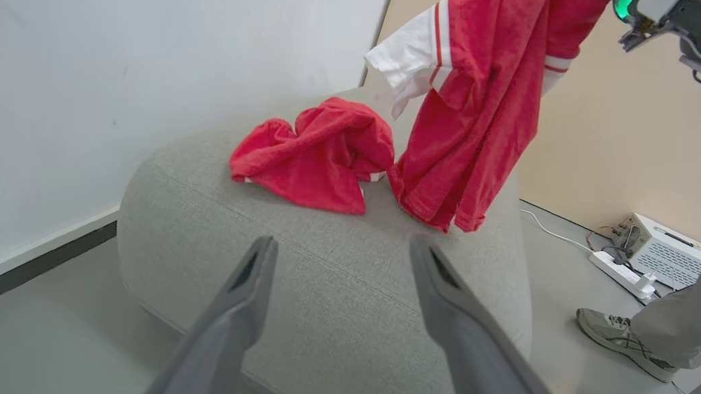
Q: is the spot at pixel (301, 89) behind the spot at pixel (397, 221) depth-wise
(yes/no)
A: yes
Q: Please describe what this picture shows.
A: Red and white fabric items are on and above a grey padded seat, with open gripper fingers in front and a white box, a power strip and someone's shoe on the floor at the right.
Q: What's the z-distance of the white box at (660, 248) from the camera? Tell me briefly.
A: 103.1cm, roughly.
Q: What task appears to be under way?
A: Handling or sorting clothes
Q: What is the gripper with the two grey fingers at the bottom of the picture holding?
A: Nothing; its two fingers are open and empty.
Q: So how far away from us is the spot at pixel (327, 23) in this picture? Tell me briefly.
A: Approximately 111.9cm.
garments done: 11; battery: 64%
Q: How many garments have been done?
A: 11 garments
